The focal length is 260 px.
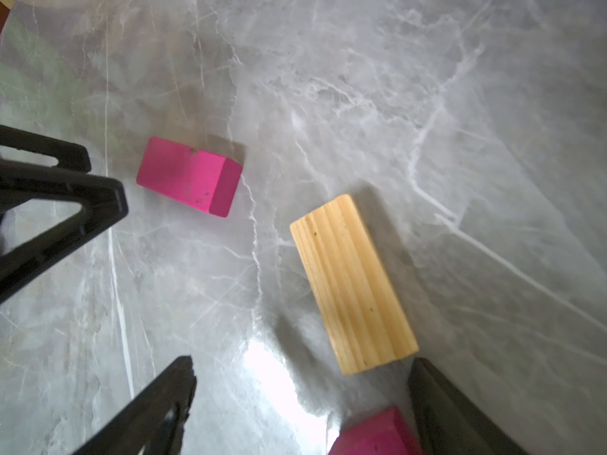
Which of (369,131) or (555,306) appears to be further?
(369,131)

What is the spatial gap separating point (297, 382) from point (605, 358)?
10.8 cm

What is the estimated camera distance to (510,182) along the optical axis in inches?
3.75

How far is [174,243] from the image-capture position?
0.503 ft

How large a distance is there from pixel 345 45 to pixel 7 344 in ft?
1.071

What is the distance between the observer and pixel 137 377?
0.152 m

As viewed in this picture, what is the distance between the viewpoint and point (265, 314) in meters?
0.126

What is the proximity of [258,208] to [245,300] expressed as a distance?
0.147 ft

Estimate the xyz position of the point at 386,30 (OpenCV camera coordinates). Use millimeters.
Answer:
(39, -86, 120)

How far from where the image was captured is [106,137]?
0.630ft

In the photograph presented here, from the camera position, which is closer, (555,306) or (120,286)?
(555,306)

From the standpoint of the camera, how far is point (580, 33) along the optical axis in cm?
9.3

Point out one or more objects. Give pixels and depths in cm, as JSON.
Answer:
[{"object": "plain wood block", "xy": [354, 284], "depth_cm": 9.9}]

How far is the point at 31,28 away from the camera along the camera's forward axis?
0.865 feet

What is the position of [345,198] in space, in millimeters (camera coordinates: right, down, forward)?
(17, -11, 104)

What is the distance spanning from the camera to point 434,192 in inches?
4.12

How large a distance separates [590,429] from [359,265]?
0.274ft

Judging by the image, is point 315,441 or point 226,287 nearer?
point 315,441
